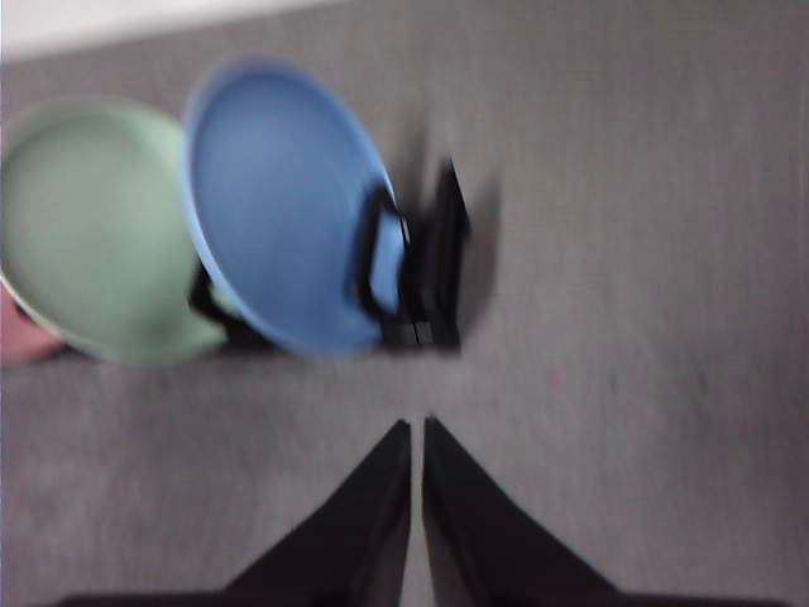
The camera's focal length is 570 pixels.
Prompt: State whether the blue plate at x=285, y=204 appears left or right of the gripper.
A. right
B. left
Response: B

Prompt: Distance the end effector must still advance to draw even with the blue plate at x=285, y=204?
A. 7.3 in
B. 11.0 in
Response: B

